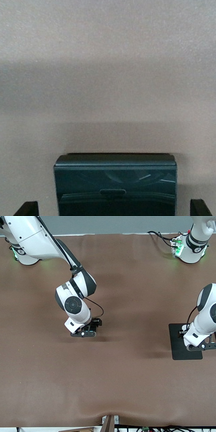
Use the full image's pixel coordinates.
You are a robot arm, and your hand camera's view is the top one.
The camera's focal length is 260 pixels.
Prompt: How far off are the gripper fingertips from the black phone @ (x=115, y=211)? I need it in millimetres. No need to be exact.
Response: I'd put it at 22 mm.

